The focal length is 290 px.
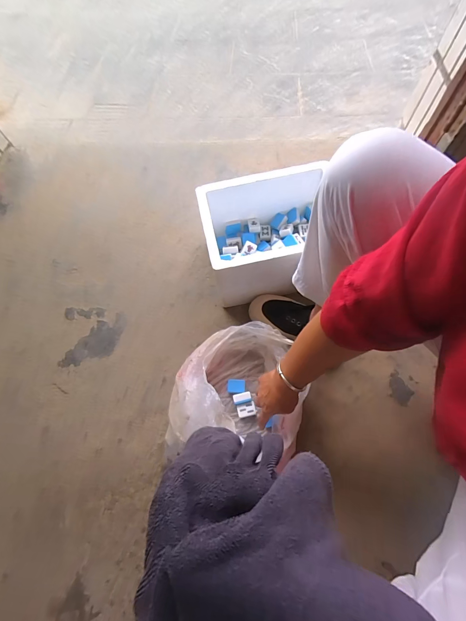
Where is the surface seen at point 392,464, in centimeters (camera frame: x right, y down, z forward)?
(33.6, 32.5, 60.4)

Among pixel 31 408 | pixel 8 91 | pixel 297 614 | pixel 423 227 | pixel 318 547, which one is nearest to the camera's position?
pixel 297 614

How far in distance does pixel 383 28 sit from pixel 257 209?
4.379ft

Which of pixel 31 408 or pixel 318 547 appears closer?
pixel 318 547

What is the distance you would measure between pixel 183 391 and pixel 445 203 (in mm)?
489

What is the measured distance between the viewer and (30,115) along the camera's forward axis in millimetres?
1113

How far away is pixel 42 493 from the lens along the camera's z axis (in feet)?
2.01

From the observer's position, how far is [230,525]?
0.407ft

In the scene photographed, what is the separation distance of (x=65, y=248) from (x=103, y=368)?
15.62 inches

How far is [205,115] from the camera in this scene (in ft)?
3.54

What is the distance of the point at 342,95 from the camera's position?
1093 millimetres

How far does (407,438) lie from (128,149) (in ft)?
3.93

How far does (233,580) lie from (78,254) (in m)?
0.90

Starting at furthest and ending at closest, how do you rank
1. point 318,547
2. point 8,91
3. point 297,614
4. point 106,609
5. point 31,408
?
point 8,91 > point 31,408 > point 106,609 > point 318,547 > point 297,614

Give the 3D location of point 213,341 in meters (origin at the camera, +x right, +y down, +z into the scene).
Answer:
(-0.041, 0.067, 0.614)

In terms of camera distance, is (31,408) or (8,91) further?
(8,91)

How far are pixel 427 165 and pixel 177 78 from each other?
1241mm

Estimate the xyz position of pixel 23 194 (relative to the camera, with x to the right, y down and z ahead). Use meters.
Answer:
(-0.661, -0.368, 0.907)

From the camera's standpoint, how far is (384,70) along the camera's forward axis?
1.15 meters

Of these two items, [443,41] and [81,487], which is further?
[443,41]

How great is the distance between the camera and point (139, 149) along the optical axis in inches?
39.64

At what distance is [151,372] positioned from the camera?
0.71 m

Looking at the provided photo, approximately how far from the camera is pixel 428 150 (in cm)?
32.7
